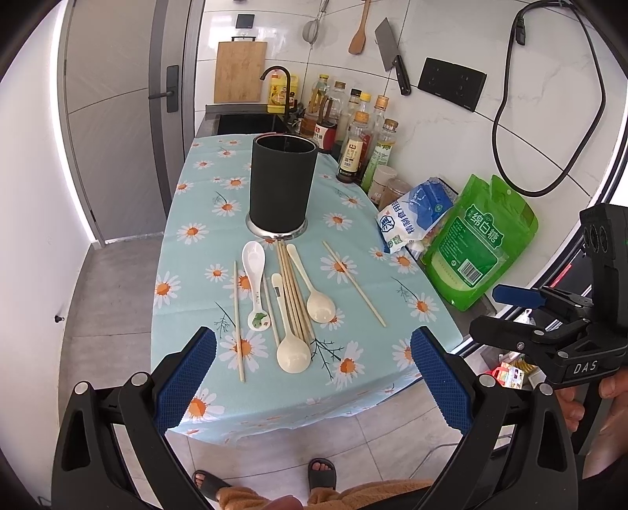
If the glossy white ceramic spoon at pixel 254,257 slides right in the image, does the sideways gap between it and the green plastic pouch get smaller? Yes
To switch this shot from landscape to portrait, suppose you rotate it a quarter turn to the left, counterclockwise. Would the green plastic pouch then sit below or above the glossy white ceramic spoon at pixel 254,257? Above
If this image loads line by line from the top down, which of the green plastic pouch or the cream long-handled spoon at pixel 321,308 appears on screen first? The green plastic pouch
